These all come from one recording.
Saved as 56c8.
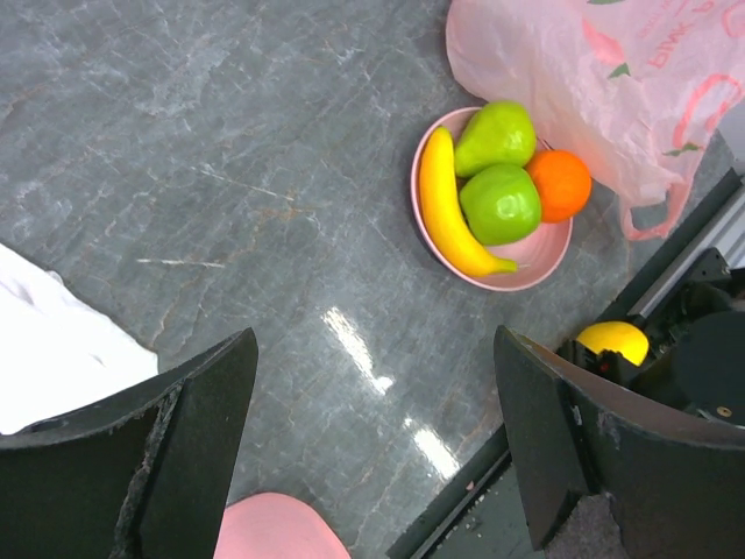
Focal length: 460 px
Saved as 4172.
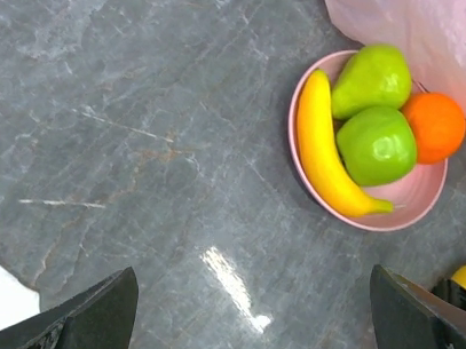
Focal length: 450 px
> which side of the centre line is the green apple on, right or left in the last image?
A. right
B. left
A
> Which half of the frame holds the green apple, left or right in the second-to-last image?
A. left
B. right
B
